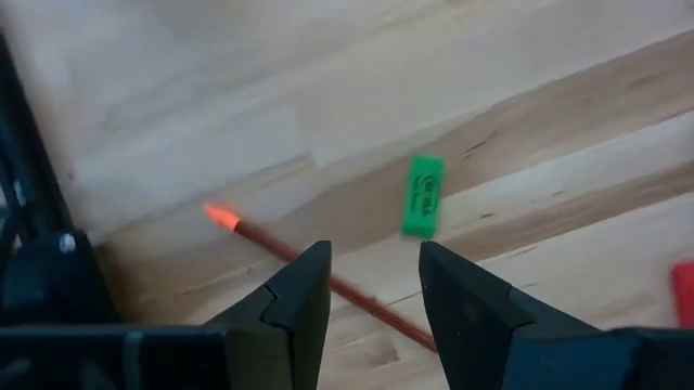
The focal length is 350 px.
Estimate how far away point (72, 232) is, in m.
0.214
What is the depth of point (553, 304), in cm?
20.9
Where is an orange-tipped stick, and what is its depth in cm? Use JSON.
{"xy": [222, 217], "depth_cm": 22.0}
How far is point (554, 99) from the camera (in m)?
0.204
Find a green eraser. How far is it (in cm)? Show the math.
Position in the image: (425, 183)
Edge pixels: (418, 235), (428, 156)
Span in the image = √((428 - 418)² + (235 - 156)²) = 80 px
Actual span ≈ 4.8 cm
Distance from the camera = focal length · actual span / span in the image = 350 · 4.8 / 80 = 21.0 cm
